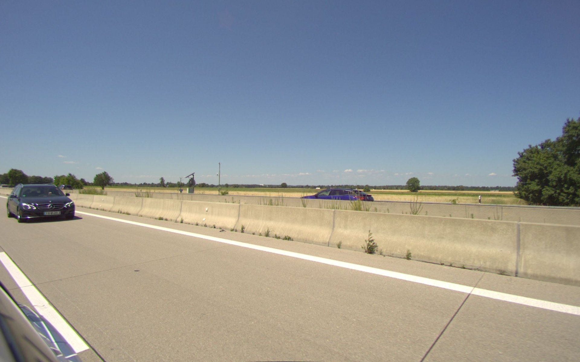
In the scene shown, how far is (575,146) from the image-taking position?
24878 millimetres

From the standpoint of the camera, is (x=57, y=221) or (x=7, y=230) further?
(x=57, y=221)

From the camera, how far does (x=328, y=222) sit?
7223 millimetres

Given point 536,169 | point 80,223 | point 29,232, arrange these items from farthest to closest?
point 536,169, point 80,223, point 29,232

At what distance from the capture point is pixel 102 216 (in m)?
14.3

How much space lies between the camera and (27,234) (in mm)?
9080

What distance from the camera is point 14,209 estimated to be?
1387 centimetres

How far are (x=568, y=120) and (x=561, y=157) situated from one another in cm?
302

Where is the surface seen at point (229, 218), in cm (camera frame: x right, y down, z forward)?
(-181, 121, 971)

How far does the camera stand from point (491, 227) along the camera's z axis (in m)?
5.12

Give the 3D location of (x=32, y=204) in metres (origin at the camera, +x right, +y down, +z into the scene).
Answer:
(-12.03, 1.12, 14.34)

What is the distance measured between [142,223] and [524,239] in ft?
38.0

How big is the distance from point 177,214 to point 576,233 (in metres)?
11.3

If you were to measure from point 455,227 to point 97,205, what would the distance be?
19.0m

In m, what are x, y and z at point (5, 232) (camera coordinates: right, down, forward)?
(-8.81, 1.61, 9.48)

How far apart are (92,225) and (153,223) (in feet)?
6.80

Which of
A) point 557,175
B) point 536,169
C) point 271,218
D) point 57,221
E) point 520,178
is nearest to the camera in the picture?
point 271,218

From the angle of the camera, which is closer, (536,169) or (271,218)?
(271,218)

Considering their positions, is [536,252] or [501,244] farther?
[501,244]

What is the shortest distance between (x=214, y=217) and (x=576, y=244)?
8.83 m

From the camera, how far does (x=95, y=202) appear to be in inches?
720

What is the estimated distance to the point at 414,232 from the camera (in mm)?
5893

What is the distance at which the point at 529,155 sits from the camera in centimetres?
2727
